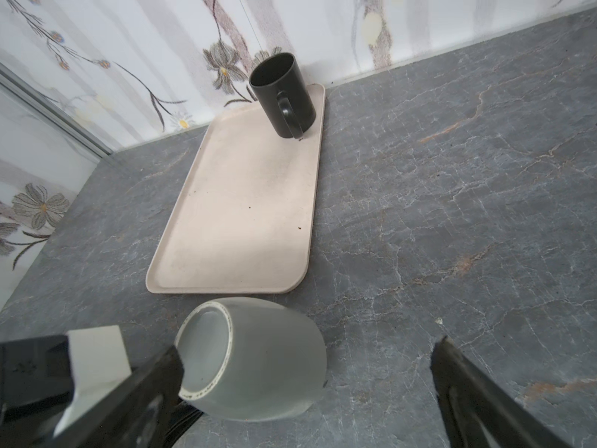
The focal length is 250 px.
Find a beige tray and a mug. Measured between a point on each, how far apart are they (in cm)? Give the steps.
Beige tray: at (234, 243), depth ≈ 37.2 cm
Mug: at (277, 84), depth ≈ 36.8 cm
Difference across the image ≈ 22.5 cm
Depth difference = 37.2 − 36.8 = 0.4 cm
Straight-line distance = √(difference across the image² + depth difference²) = √(22.5² + 0.4²) = 22.5 cm
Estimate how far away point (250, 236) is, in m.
0.367
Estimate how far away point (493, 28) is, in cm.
41.9
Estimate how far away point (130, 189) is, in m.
0.580
